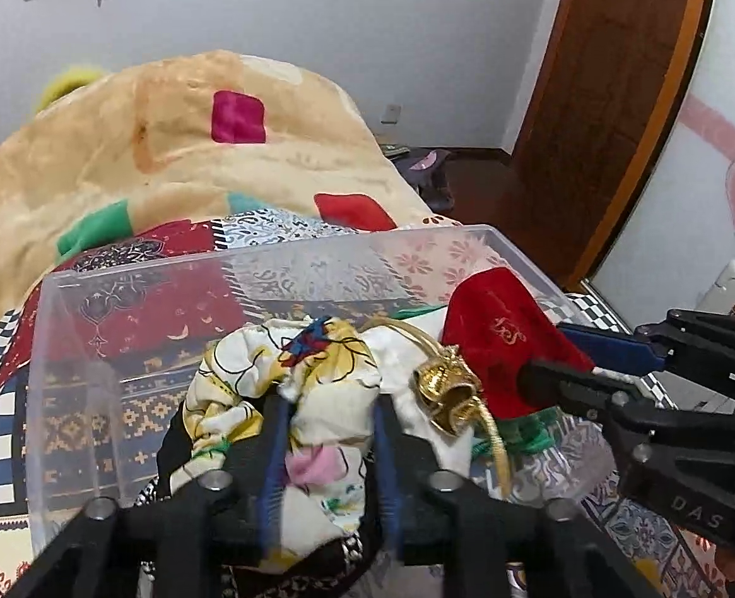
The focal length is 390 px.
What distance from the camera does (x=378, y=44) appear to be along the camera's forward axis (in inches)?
52.88

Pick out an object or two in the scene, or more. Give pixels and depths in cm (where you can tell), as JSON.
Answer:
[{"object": "clear plastic box", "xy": [221, 275]}, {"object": "wooden door", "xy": [605, 79], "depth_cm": 140.7}, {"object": "black patterned cloth", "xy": [284, 590], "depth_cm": 9.3}, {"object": "beige blanket", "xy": [183, 155], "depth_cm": 45.0}, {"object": "white floral cloth", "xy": [309, 369], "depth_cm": 13.1}]

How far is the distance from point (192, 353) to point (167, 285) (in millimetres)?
57

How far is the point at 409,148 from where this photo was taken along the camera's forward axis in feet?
4.58

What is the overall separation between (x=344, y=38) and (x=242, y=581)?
1604 millimetres

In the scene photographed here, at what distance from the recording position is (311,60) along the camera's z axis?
4.172 ft

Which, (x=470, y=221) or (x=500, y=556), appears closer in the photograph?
(x=500, y=556)

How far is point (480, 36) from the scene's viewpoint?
1.51 m

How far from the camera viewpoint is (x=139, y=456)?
15.2 centimetres

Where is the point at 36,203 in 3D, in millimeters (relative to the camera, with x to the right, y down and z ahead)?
(-437, -133, 365)

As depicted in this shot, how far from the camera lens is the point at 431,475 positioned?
0.273ft

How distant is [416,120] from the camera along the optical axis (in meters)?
1.73

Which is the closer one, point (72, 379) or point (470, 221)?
point (72, 379)

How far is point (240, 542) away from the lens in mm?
64

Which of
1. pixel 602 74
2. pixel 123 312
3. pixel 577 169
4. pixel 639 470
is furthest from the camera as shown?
pixel 577 169

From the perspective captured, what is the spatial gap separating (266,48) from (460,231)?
51.84 inches

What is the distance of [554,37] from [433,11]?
2.608 ft

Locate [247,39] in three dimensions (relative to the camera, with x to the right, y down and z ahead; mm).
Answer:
(-397, -914, 1089)
